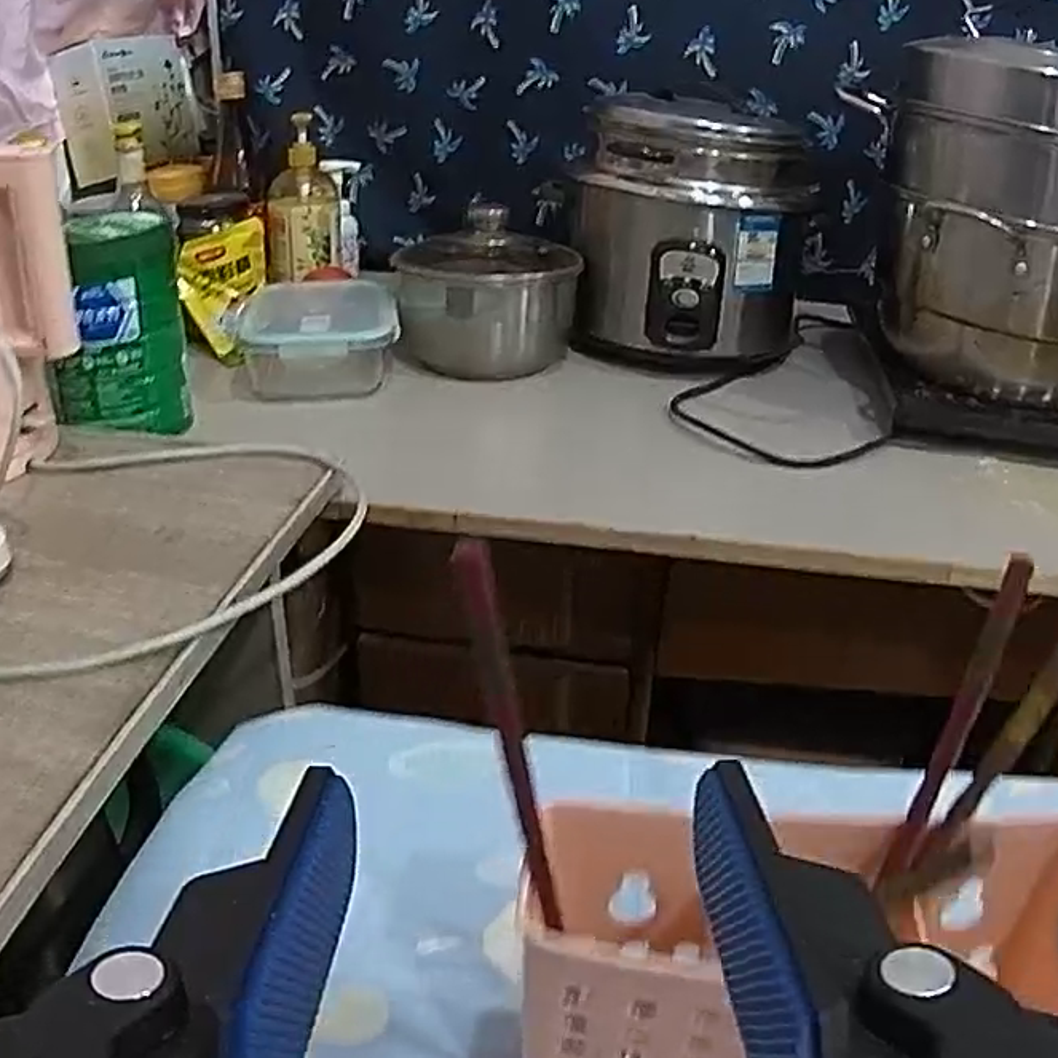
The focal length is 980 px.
Prompt: Reading the image line by line, starting at the top like a page of text, which of the dark brown chopstick at x=919, y=801 or the rice cooker at x=698, y=197 comes later?
Response: The dark brown chopstick.

Prompt: Would the rice cooker at x=698, y=197 need a longer hook than the dark brown chopstick at x=919, y=801 to pull it in to the camera?
Response: Yes.

Prompt: In pixel coordinates where y counts downward from the top row, which of the rice cooker at x=698, y=197 or the dark brown chopstick at x=919, y=801 has the larger y value?
Response: The dark brown chopstick.

Prompt: Would a camera move just long enough to touch the rice cooker at x=698, y=197 be too short to touch the dark brown chopstick at x=919, y=801?
Response: No.

